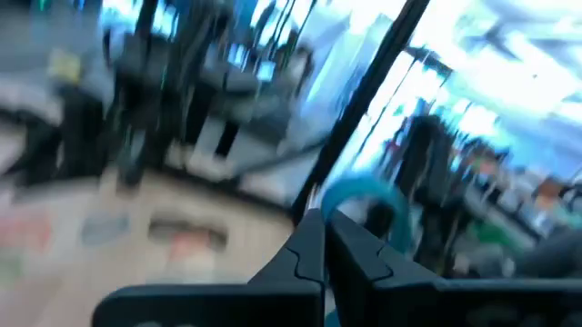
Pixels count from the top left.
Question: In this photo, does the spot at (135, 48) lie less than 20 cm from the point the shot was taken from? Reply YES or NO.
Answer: NO

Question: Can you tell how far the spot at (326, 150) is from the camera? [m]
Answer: 0.669

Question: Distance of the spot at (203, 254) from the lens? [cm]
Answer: 51.0

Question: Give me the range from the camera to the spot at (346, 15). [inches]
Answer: 103.2

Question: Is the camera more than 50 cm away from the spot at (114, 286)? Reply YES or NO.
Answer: NO

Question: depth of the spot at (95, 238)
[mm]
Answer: 436

